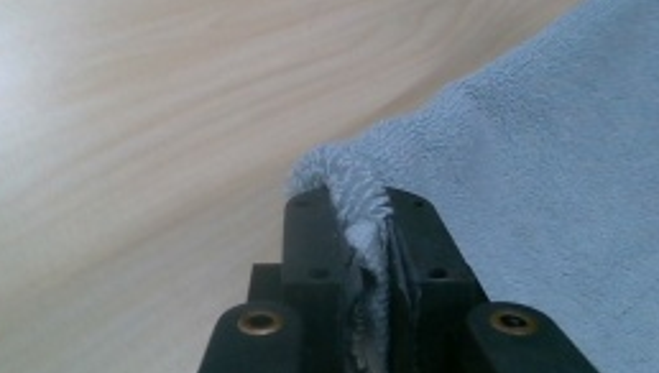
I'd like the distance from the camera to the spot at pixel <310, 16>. Around 35.9 cm
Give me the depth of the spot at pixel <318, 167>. Around 14.0 cm
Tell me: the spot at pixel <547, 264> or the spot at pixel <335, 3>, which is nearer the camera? The spot at pixel <547, 264>
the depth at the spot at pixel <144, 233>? Around 20.3 cm
